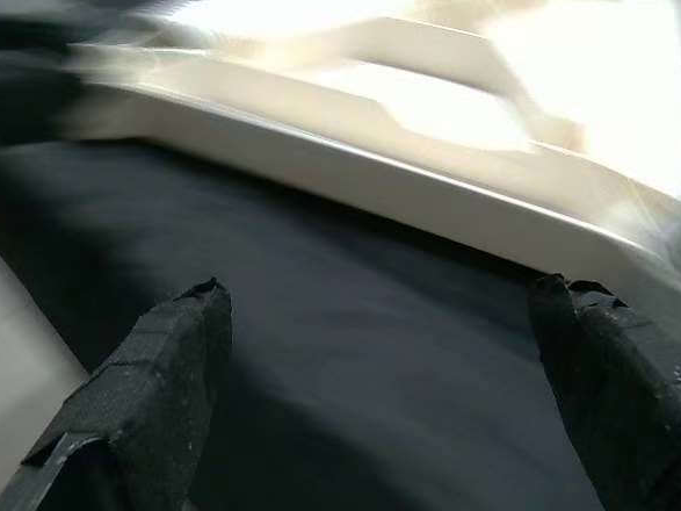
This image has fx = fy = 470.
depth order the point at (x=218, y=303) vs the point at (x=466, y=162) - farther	point at (x=466, y=162)
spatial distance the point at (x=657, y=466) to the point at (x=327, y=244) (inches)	6.5
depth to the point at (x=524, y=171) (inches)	7.8
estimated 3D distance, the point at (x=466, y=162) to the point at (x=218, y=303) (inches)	5.7
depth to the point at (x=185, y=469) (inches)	3.0
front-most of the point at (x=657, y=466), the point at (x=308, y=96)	point at (x=657, y=466)
